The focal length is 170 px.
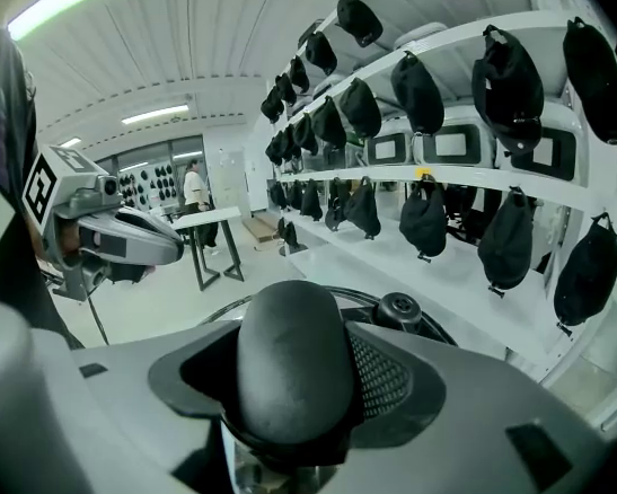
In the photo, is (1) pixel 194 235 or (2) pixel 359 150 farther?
(1) pixel 194 235

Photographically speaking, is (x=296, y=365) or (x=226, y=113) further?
(x=226, y=113)

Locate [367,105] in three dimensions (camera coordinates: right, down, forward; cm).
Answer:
(22.8, -51.5, 50.5)

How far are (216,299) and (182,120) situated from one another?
4574 millimetres

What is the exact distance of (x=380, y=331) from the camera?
0.09 metres

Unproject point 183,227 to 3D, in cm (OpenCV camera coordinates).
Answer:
(-113.0, -17.3, 130.4)

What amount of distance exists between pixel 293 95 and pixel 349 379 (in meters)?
1.46

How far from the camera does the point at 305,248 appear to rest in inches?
81.92

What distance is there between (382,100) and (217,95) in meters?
3.49

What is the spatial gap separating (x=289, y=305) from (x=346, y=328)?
0.128 ft

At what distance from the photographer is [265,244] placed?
2.75 m

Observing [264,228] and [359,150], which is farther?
[264,228]

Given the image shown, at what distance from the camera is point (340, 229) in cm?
113.8

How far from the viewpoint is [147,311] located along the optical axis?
128.2cm

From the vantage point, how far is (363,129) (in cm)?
59.2

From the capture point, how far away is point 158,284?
172.0 cm

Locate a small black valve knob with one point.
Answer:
[397,310]

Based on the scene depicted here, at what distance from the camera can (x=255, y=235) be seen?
2967 mm
